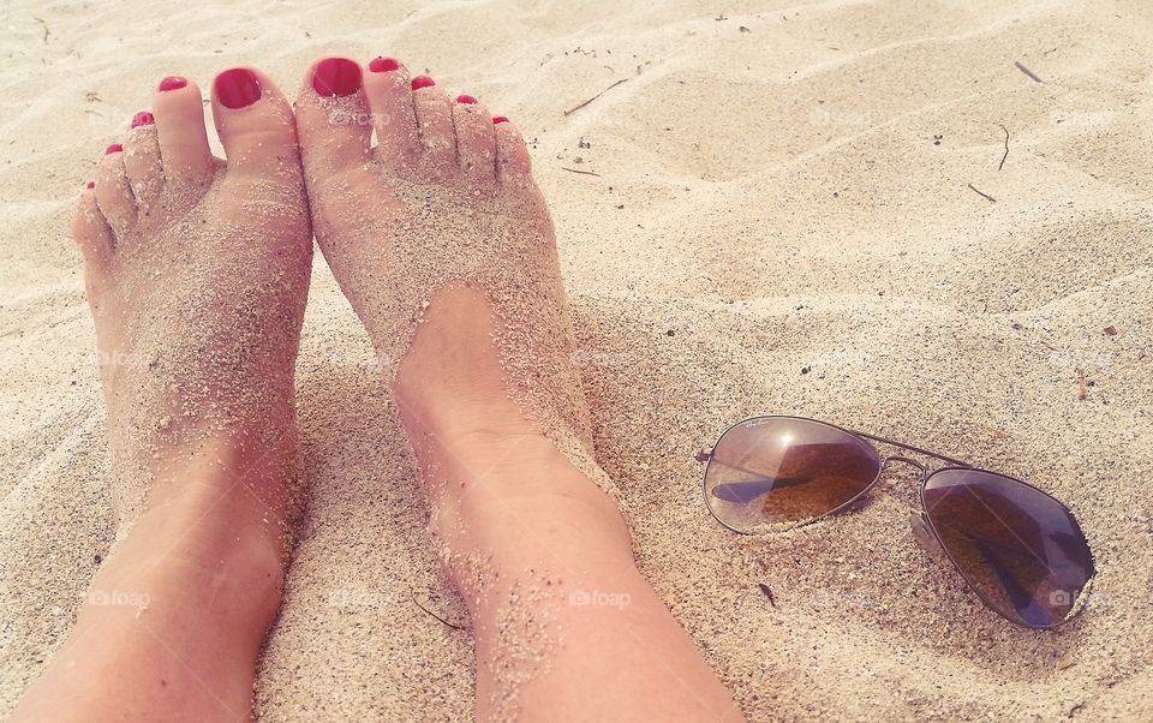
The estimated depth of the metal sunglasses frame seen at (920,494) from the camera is 33.2 cm.
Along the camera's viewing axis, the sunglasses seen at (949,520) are 32.0 cm out.
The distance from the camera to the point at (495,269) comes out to 39.0 cm.
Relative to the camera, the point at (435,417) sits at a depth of 36.0 cm.
